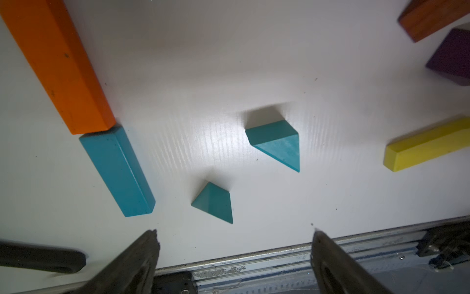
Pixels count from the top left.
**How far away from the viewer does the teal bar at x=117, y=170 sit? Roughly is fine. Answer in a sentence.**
The estimated depth of the teal bar at x=117, y=170 from the camera is 15 cm.

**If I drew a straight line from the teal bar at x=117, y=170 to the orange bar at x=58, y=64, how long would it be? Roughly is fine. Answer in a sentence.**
The vector from the teal bar at x=117, y=170 to the orange bar at x=58, y=64 has a length of 8 cm.

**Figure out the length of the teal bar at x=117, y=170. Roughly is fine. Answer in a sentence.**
The estimated length of the teal bar at x=117, y=170 is 9 cm.

